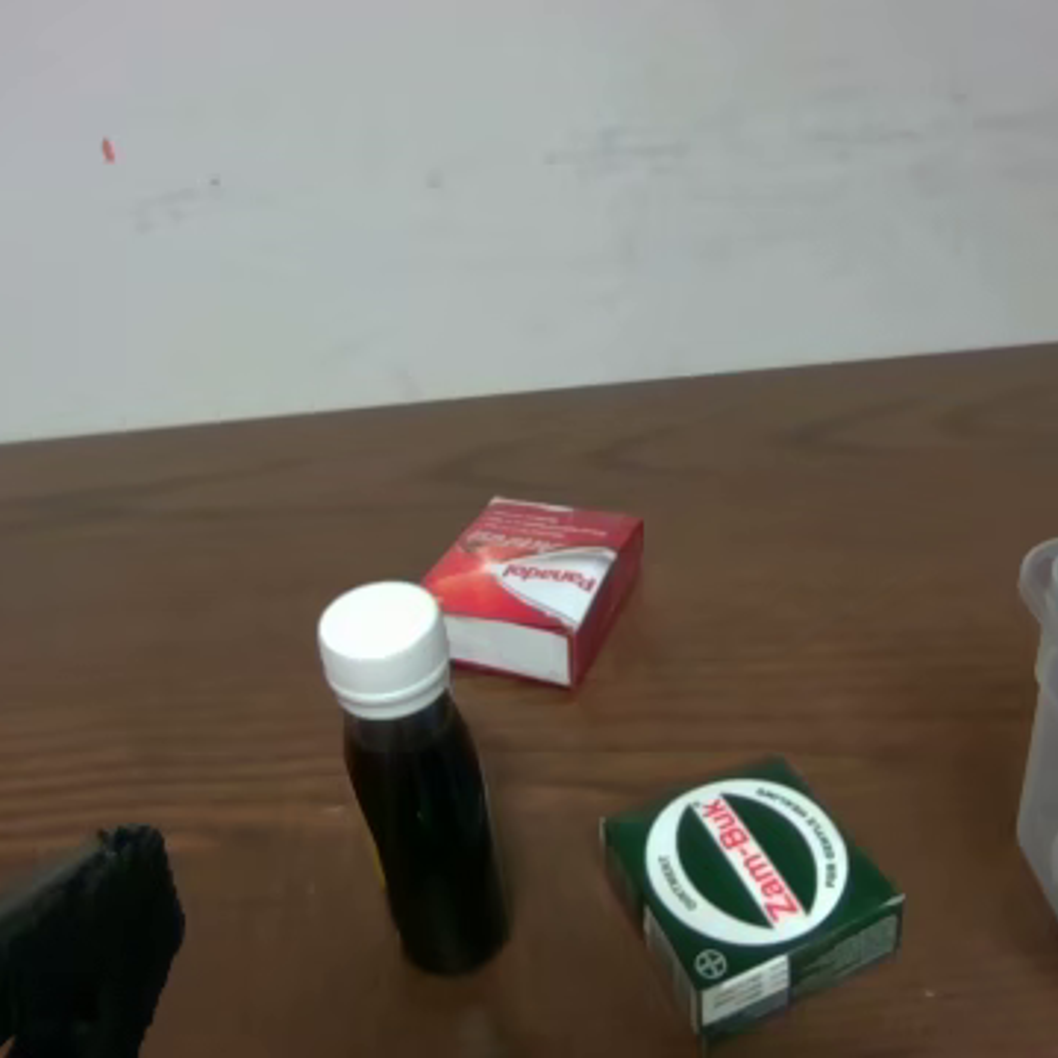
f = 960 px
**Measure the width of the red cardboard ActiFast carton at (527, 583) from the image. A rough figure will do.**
8 centimetres

